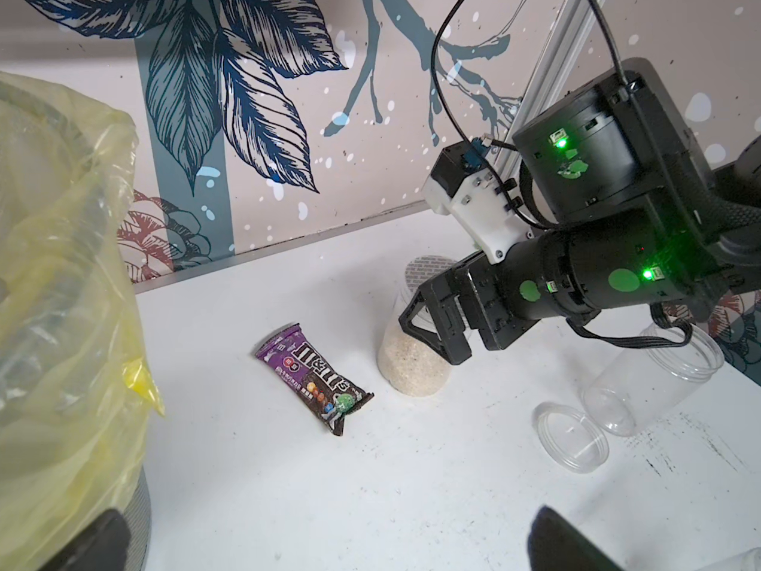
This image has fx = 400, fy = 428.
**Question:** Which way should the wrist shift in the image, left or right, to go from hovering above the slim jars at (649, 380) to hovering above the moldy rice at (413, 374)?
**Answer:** left

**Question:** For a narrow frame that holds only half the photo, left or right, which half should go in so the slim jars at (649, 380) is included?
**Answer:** right

